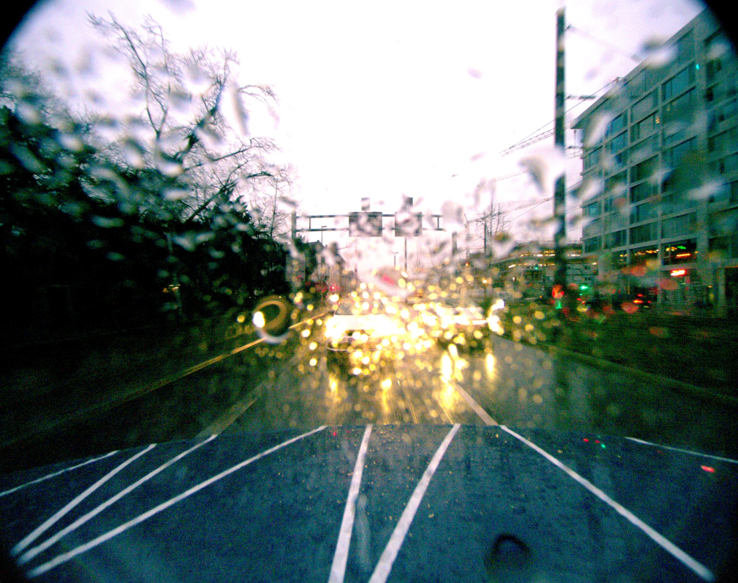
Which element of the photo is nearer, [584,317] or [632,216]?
[584,317]

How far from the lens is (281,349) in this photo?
794 centimetres

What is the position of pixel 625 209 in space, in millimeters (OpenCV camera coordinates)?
(39799, -13234, 40380)

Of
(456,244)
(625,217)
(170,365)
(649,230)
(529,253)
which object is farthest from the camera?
(529,253)

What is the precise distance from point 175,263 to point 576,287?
67814 mm

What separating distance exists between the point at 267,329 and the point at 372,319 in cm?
724

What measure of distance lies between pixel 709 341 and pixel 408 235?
548 inches

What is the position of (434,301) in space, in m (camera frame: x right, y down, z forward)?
(2.15, 0.22, 8.63)

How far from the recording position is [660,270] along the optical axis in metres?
35.6

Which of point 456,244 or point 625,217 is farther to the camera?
point 625,217

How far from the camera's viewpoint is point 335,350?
19.5ft

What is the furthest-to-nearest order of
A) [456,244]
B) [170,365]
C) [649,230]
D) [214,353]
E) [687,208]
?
[649,230]
[687,208]
[456,244]
[214,353]
[170,365]

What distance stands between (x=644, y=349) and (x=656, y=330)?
4427 mm

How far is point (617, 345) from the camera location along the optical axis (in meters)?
7.10

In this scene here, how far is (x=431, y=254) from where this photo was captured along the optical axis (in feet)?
75.9

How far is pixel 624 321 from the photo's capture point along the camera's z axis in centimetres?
1248

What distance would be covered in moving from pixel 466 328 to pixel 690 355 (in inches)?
193

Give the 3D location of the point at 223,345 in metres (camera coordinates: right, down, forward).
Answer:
(-4.60, 1.60, 8.13)

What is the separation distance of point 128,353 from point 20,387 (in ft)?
4.93

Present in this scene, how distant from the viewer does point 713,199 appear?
29050mm

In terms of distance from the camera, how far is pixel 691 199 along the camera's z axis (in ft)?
106

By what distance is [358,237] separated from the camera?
712 inches

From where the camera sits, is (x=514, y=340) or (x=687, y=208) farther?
(x=687, y=208)
